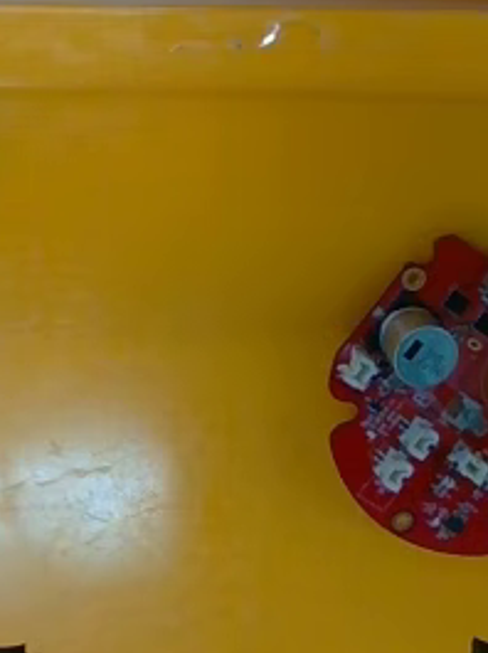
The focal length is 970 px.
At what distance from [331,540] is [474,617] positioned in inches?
2.17

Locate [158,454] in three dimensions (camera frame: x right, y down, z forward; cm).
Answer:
(-2.3, 3.5, 27.4)

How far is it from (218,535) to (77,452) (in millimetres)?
49

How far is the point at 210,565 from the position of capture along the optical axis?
29.4 centimetres

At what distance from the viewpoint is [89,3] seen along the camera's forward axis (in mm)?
158

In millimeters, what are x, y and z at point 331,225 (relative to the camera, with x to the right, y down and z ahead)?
(22, -26, 243)

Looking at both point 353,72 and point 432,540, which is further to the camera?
point 432,540

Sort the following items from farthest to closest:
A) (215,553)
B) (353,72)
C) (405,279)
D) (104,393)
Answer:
1. (215,553)
2. (104,393)
3. (405,279)
4. (353,72)

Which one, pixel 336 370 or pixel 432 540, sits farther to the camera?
pixel 432 540

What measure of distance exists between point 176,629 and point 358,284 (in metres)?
0.126

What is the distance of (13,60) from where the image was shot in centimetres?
15.9

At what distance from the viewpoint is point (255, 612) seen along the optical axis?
0.994 ft

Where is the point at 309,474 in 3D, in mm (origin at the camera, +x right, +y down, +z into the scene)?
(18, 41, 279)

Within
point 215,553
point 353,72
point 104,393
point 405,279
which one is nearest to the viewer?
point 353,72

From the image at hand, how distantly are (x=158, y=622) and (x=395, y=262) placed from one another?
0.443 feet

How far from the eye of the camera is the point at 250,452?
0.901 ft

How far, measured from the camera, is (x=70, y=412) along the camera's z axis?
267 millimetres

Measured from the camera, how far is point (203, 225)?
24.2 centimetres

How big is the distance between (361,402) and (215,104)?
85 mm

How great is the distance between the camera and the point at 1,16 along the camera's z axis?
0.509 feet

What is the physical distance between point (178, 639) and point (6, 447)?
85mm

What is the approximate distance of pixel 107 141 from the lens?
231 millimetres

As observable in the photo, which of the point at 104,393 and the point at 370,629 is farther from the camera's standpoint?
the point at 370,629
